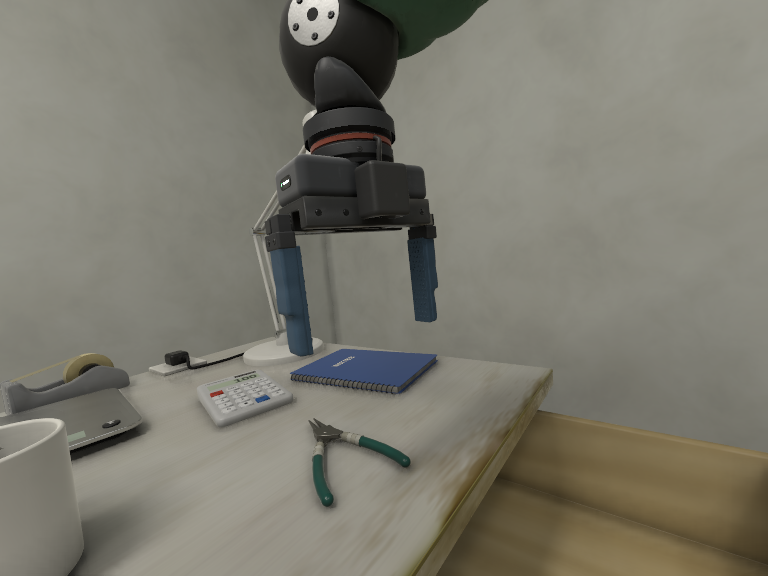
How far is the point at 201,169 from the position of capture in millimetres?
1321

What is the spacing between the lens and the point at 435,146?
135.9 centimetres

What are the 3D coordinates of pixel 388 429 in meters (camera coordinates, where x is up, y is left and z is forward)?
(-0.157, -0.005, 0.374)

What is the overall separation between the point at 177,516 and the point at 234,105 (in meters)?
1.578

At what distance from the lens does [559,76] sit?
1070 millimetres

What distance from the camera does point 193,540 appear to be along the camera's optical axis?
0.801 ft

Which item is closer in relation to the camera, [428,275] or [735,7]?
[428,275]

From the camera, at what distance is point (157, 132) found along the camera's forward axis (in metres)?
1.205

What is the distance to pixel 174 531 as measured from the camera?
10.03 inches

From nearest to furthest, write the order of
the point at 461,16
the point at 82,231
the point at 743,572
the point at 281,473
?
1. the point at 461,16
2. the point at 281,473
3. the point at 743,572
4. the point at 82,231

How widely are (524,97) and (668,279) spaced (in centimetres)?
72.7

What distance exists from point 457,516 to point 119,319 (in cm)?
125.8

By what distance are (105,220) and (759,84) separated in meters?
1.846

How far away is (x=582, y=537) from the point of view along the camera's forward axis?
401mm

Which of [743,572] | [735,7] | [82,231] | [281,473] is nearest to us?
[281,473]

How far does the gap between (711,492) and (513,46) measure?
50.98 inches

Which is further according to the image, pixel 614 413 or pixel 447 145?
pixel 447 145

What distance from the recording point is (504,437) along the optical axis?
1.104 feet

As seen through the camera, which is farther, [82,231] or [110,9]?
[110,9]

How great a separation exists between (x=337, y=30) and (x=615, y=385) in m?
1.261

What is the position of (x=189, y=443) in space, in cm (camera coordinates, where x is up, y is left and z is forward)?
(-17.8, 22.3, 38.7)

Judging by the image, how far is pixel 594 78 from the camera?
101.6 cm

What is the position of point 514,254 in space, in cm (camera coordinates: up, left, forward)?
(12.2, -47.4, 122.6)
